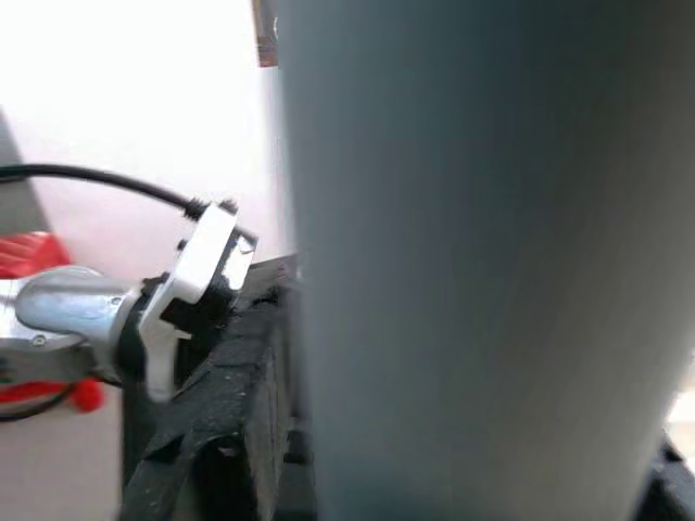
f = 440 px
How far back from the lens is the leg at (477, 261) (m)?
0.049 m.
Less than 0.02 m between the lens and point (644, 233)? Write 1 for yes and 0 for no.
0
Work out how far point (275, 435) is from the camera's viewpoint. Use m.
0.073 m.
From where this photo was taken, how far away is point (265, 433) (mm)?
69 mm.
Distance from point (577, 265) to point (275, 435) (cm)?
5.3 cm.
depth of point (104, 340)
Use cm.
23.2 cm.
